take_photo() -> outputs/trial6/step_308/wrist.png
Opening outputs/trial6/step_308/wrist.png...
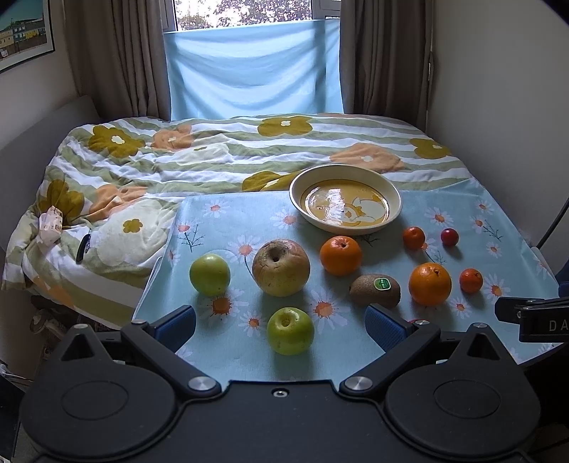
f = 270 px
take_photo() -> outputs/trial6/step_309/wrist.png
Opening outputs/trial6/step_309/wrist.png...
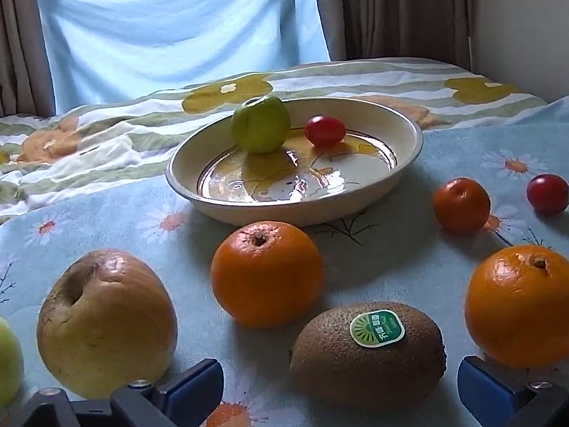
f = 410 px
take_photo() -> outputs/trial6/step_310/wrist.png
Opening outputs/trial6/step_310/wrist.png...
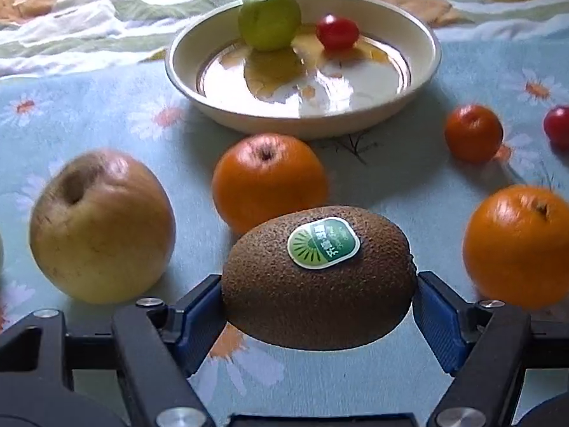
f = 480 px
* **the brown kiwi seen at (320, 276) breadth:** 6 centimeters
